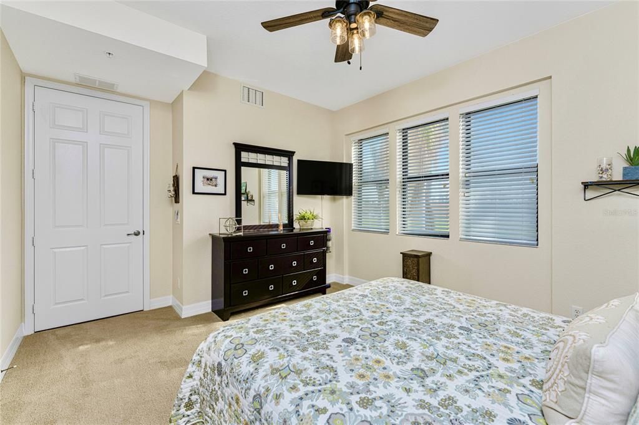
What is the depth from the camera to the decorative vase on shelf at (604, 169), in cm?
230.7
